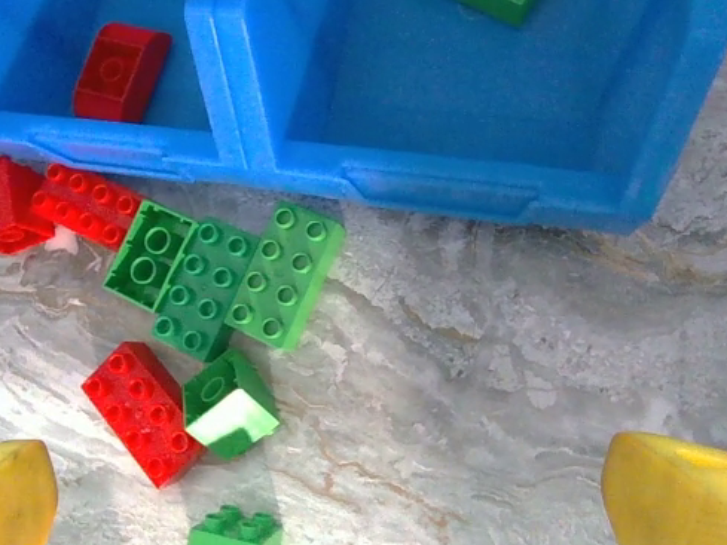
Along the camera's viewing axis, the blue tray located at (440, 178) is 22 cm out.
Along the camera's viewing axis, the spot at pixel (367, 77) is 29 cm out.
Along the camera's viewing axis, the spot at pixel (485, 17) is 28 cm out.
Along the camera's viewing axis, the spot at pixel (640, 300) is 26 cm out.
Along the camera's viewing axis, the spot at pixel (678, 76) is 17 cm out.
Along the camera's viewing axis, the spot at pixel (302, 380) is 28 cm out.
